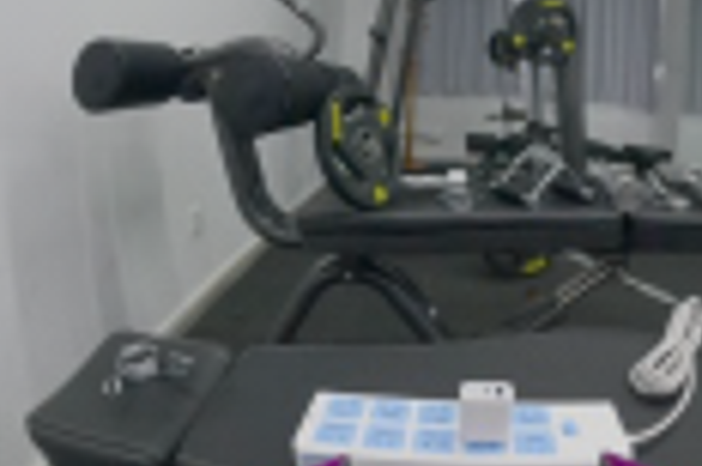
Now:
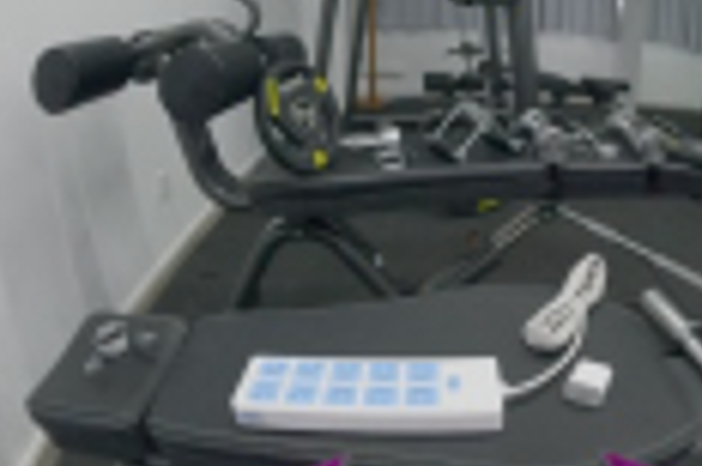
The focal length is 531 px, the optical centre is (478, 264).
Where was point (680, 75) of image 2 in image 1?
out of view
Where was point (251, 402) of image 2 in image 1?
[318, 445]
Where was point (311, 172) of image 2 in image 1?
[371, 207]
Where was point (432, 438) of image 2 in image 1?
out of view
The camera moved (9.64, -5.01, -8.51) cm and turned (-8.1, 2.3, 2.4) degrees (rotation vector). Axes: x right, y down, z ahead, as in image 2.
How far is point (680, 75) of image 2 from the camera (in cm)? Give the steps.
In image 1: out of view, so can't triangulate
Depth by eye: about 469.5 cm
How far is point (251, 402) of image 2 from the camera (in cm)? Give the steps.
In image 1: (318, 445)
Lens distortion: too large to triangulate
Depth by eye: about 52.4 cm
